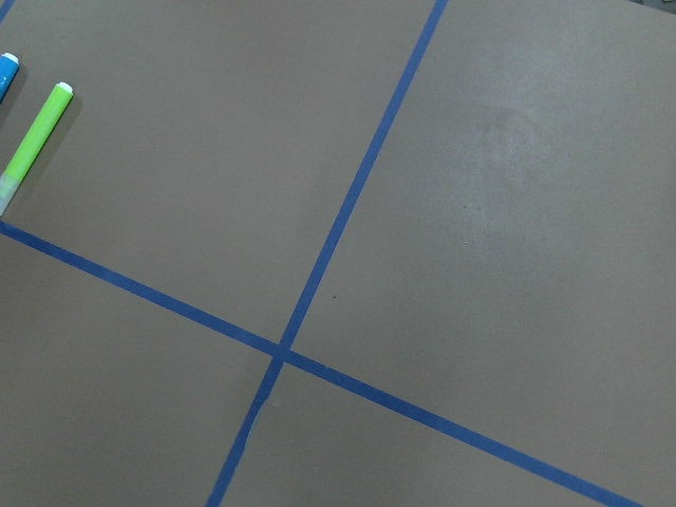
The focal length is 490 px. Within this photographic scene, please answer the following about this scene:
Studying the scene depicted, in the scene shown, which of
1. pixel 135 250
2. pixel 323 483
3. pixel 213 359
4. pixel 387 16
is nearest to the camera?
pixel 323 483

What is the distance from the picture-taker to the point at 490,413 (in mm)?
367

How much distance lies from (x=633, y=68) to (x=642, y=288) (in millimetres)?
194

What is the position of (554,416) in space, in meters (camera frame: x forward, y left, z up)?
(0.363, -0.161, -0.123)

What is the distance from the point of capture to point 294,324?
393 millimetres

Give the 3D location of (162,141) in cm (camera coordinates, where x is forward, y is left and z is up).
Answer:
(43.9, 15.9, 10.0)

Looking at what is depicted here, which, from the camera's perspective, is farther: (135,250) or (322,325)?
(135,250)

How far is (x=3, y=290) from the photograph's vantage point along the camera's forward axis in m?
0.418

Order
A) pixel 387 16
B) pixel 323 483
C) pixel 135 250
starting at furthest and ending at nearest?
pixel 387 16, pixel 135 250, pixel 323 483

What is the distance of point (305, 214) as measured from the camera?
0.413 meters

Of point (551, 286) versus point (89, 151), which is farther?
point (89, 151)

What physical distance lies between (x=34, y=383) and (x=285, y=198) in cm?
25.7

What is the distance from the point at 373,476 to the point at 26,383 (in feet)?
0.952

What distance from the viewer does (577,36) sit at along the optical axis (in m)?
0.432

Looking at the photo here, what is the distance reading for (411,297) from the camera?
1.283 feet

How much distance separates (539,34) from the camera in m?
0.435

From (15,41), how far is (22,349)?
0.986 feet

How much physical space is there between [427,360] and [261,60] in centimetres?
30.5

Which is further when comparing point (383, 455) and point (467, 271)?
point (467, 271)

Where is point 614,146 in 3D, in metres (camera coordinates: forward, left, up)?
(0.407, -0.231, 0.088)

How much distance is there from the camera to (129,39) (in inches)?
18.34

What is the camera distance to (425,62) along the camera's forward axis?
437 millimetres

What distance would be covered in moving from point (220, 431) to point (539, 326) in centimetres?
26.1
